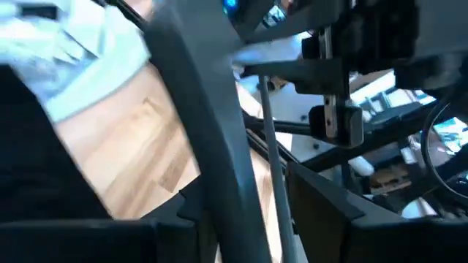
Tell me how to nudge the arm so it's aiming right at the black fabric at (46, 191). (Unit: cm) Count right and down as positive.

[-21.8, 9.1]

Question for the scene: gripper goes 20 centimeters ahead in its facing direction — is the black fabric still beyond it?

No

